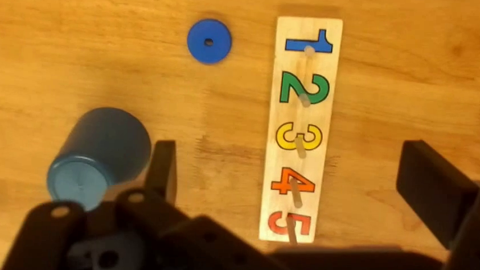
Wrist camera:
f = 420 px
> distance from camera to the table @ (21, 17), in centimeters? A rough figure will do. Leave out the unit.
37
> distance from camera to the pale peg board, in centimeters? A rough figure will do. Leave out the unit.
38
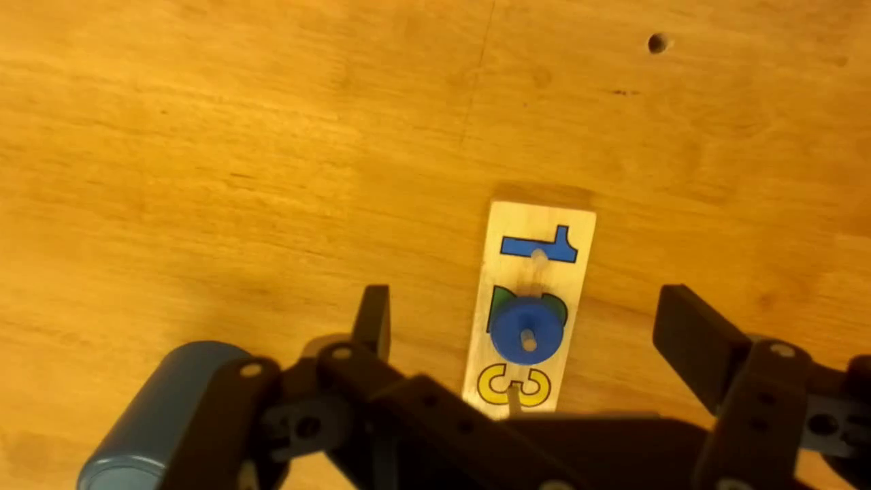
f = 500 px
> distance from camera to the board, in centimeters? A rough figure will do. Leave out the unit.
26
